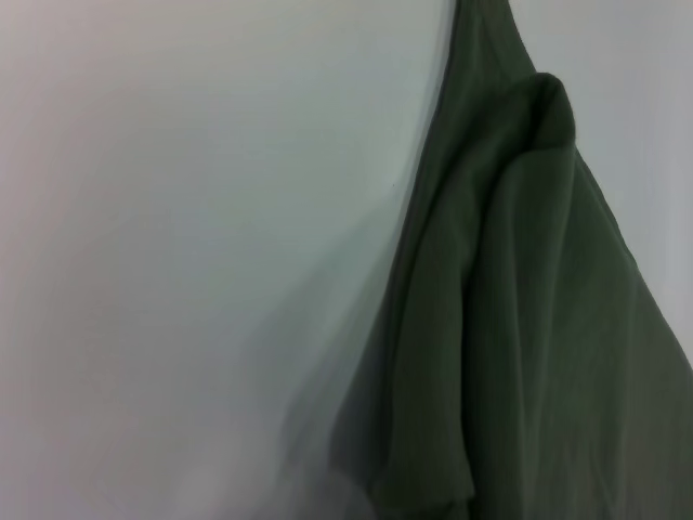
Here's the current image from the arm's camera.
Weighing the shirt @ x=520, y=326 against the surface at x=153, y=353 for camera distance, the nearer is the surface at x=153, y=353.
